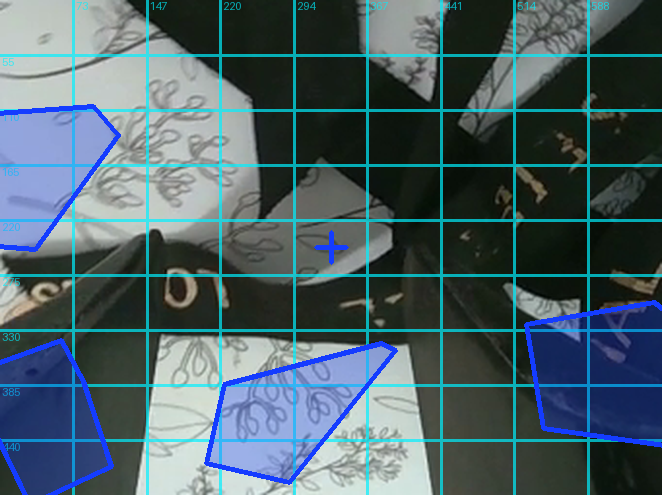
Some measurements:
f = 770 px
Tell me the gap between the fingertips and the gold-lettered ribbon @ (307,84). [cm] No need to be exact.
approximately 4 cm
